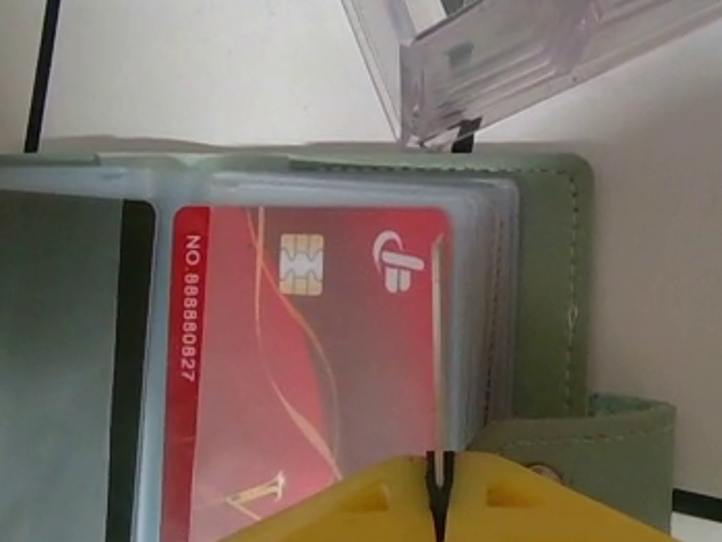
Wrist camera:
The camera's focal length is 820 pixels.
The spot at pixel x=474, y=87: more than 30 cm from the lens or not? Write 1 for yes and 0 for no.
0

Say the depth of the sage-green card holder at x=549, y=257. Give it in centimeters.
14.1 cm, roughly.

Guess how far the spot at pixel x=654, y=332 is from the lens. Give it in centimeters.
Somewhere near 13.7 cm.

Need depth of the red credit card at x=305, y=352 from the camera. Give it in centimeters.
Roughly 15.0 cm from the viewpoint.

